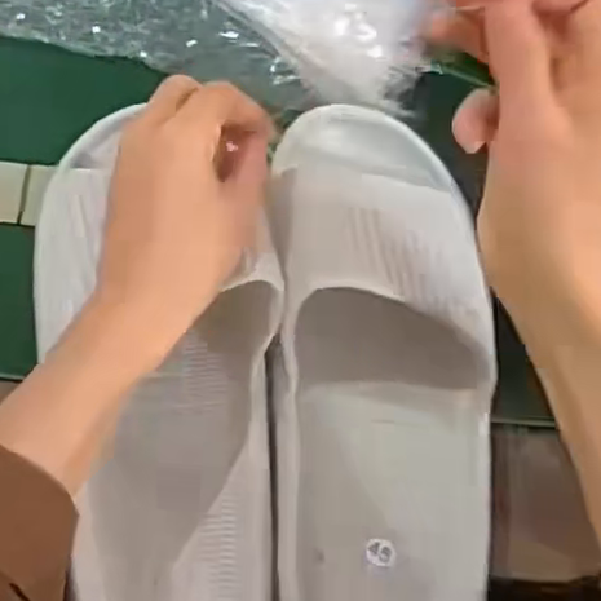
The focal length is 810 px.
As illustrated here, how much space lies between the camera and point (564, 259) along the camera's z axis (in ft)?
1.029

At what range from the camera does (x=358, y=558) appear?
389 mm

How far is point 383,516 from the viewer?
0.397 meters

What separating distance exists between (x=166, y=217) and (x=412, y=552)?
185 millimetres

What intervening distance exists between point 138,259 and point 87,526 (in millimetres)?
123

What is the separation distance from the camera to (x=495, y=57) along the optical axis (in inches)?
12.84

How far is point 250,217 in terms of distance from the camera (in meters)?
0.367

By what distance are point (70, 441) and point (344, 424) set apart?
5.94 inches

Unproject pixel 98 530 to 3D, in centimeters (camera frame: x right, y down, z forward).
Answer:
(-9.0, 10.0, 36.5)

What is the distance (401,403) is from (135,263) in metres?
0.155

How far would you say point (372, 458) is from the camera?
1.331 feet

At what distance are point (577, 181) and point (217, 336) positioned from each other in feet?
0.570

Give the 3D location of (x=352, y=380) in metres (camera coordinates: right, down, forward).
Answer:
(0.023, 0.038, 0.419)

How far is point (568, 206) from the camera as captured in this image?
313 millimetres

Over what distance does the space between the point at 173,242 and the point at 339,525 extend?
0.153 m

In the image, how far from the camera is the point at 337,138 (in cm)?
43.6

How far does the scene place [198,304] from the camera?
0.345 m

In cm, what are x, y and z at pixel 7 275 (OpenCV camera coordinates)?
(-15.7, -1.3, 41.6)
